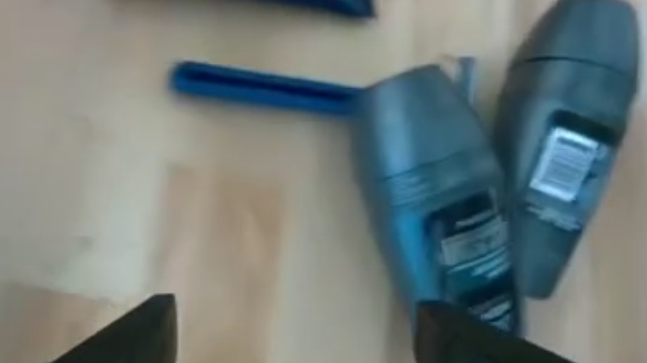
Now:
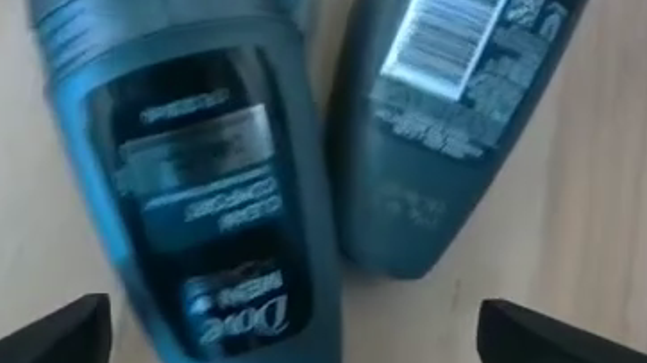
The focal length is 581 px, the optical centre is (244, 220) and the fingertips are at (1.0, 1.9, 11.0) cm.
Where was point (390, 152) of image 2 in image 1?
[538, 230]
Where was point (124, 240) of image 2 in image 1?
[435, 290]
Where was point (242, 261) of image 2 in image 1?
[492, 297]
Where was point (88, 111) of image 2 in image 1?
[423, 225]
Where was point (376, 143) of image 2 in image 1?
[530, 226]
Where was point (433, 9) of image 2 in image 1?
[559, 155]
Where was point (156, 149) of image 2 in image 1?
[458, 242]
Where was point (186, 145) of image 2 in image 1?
[472, 239]
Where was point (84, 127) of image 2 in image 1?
[420, 234]
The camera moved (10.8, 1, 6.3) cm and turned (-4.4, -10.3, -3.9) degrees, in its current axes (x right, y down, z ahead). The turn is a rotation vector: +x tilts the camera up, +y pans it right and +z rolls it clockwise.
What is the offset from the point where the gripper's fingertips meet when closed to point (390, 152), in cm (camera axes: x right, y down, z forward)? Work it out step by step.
Same point in image 1: (538, 230)
Lens distortion: small
With the camera's turn undone = (538, 230) rotated by (4.4, 10.3, 3.9) degrees = (684, 210)
Shift in x = 684 - 390 = 294 px
Pixels from centre = 684 - 244 = 440 px
Depth = (focal length · move right - pixels from centre · move ahead) / shift = (581 · 10.8 - 440 · 6.3) / 294 = (6274.8 - 2772) / 294 = 3502.8 / 294 = 11.9 cm
Right of the camera = (x - centre x) · depth / focal length = (390 - 244) · 11.9 / 581 = 3.0 cm
Down from the camera = (y - centre y) · depth / focal length = (152 - 220) · 11.9 / 581 = -1.4 cm
Offset = (right, down, depth) - fingertips = (3.0, -1.4, 11.9) - (1.0, 1.9, 11.0) = (2.0, -3.3, 0.9) cm
If I closed now, would that point be between the fingertips? no
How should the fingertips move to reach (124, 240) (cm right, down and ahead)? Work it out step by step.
Same point in image 1: (435, 290)
Lens distortion: small
With the camera's turn undone = (435, 290) rotated by (4.4, 10.3, 3.9) degrees = (553, 266)
Shift in x = 553 - 124 = 429 px
Pixels from centre = 553 - 244 = 309 px
Depth = (focal length · move right - pixels from centre · move ahead) / shift = (581 · 10.8 - 309 · 6.3) / 429 = (6274.8 - 1946.7) / 429 = 4328.1 / 429 = 10.1 cm
Right of the camera = (x - centre x) · depth / focal length = (124 - 244) · 10.1 / 581 = -2.1 cm
Down from the camera = (y - centre y) · depth / focal length = (240 - 220) · 10.1 / 581 = 0.3 cm
Offset = (right, down, depth) - fingertips = (-2.1, 0.3, 10.1) - (1.0, 1.9, 11.0) = (-3.1, -1.6, -0.9) cm
If I closed now, would that point be between the fingertips? maybe
